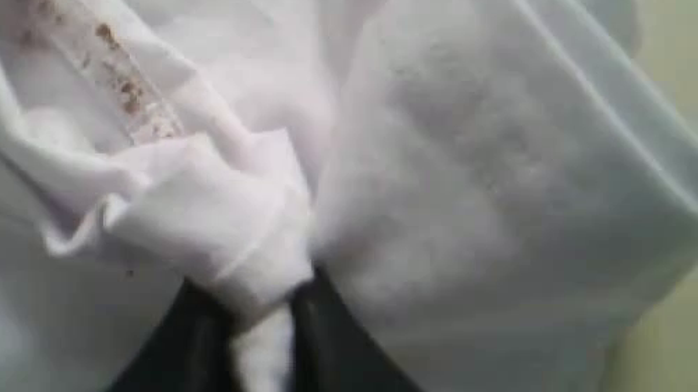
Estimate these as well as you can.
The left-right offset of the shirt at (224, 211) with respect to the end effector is 0.006 m left.
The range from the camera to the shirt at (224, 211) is 0.108 m.
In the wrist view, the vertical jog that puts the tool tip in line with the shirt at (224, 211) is 0.023 m up.
